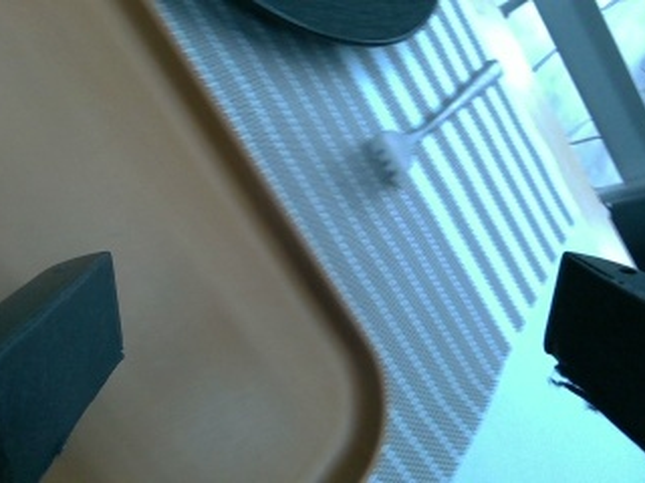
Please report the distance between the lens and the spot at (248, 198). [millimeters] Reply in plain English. The camera is separated from the spot at (248, 198) by 151 millimeters.
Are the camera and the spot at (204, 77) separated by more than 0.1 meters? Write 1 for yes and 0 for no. 1
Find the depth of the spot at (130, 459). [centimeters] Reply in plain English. In this image, the depth of the spot at (130, 459) is roughly 11.6 centimeters.
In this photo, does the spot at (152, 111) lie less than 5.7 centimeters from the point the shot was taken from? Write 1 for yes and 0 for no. 0
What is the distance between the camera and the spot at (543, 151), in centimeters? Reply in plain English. From where the picture was taken, the spot at (543, 151) is about 31.5 centimeters away.
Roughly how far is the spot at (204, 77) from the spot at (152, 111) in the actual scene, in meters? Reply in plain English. The spot at (204, 77) and the spot at (152, 111) are 0.028 meters apart.
